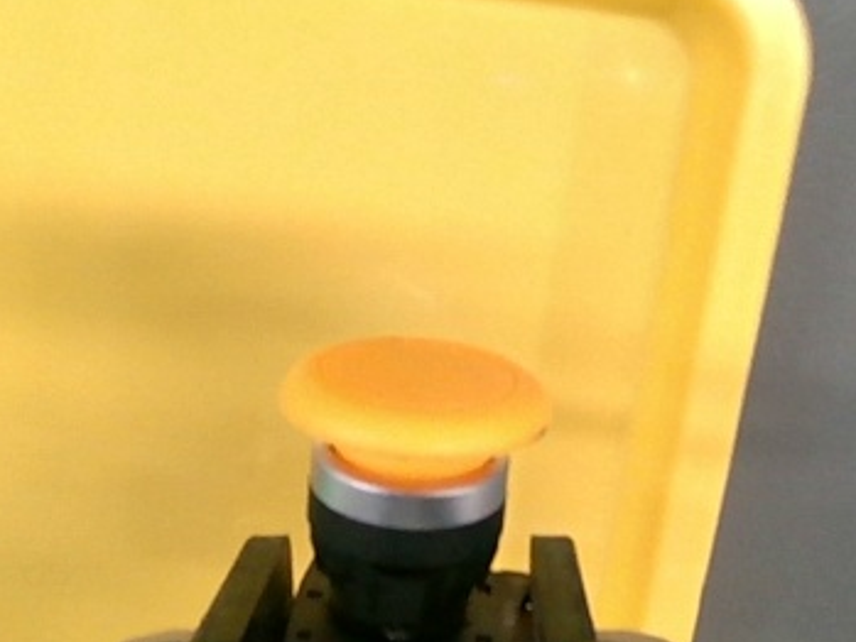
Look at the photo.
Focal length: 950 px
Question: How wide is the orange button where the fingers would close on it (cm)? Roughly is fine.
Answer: 4

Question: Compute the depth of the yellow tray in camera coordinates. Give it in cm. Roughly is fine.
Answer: 28

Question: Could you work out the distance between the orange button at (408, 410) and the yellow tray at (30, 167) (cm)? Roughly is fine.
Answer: 20

